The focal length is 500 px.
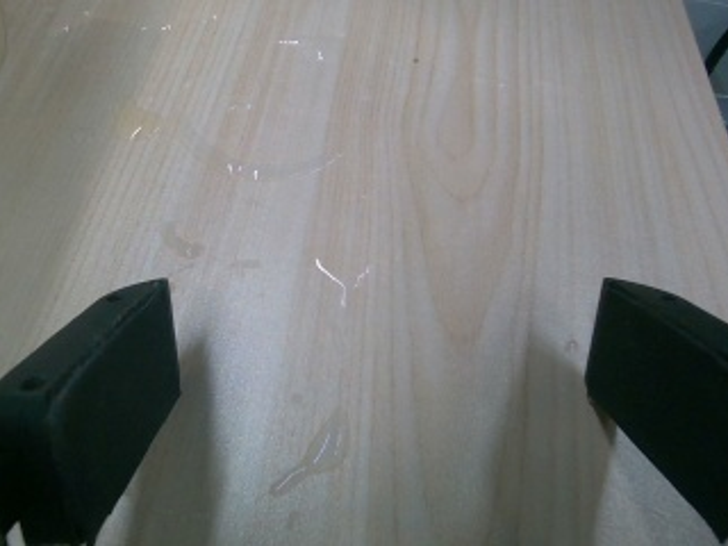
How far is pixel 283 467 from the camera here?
0.299 ft

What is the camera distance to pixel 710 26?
2.335 feet

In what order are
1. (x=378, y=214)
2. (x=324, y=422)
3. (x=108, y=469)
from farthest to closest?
(x=378, y=214) → (x=324, y=422) → (x=108, y=469)

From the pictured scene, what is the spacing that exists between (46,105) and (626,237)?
0.510 ft

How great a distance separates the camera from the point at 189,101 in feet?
0.442

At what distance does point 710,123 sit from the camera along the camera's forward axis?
5.56 inches

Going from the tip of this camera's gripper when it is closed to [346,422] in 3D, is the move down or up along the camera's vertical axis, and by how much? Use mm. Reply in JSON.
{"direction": "down", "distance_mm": 21}

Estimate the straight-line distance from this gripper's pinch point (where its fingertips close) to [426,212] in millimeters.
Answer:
26

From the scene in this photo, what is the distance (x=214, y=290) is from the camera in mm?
108

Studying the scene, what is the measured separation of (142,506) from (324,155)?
89 millimetres

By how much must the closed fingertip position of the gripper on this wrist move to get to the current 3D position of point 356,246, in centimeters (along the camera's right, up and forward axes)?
(-0.5, 1.4, 0.1)

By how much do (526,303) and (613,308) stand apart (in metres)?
0.026

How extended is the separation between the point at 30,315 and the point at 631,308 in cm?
11.6

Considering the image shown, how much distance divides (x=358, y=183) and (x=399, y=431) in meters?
0.061

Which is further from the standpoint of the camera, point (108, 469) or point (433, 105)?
point (433, 105)

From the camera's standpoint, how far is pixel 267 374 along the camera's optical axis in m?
0.099

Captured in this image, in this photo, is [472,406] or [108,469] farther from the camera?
[472,406]

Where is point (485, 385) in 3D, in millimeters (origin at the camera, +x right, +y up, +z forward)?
(24, -23, 101)

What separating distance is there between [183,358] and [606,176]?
112 millimetres

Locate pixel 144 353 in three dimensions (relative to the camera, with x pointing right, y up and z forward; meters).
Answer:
(-0.033, -0.012, 0.073)

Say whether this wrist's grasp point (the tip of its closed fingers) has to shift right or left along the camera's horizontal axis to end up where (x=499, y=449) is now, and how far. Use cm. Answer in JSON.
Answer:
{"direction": "right", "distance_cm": 2.3}

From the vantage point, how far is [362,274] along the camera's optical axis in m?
0.112

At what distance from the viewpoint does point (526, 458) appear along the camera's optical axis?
0.095 m

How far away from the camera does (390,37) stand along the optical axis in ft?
0.500

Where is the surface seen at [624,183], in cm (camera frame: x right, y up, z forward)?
(6.6, 2.3, 12.9)

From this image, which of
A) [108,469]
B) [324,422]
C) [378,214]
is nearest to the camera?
[108,469]
